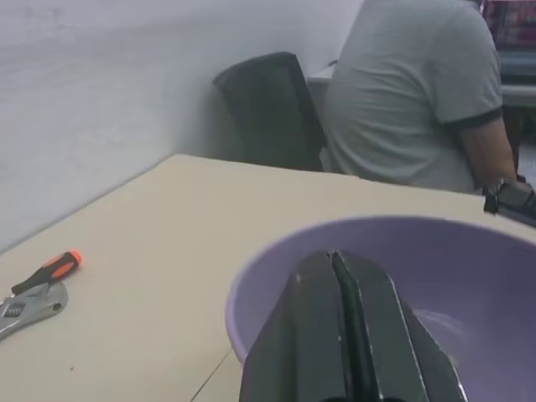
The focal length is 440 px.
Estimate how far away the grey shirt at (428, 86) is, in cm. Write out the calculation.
True size ≈ 34.4 cm
Endpoints: (335, 68), (502, 101)
Size in pixels = sqrt((502 - 335)^2 + (101 - 68)^2) = 170 px
Distance = focal length * true size / size in pixels = 440 * 34.4 / 170 = 89.0 cm
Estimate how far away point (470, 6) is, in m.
0.80
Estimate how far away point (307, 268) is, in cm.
8.5
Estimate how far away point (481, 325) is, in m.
0.22
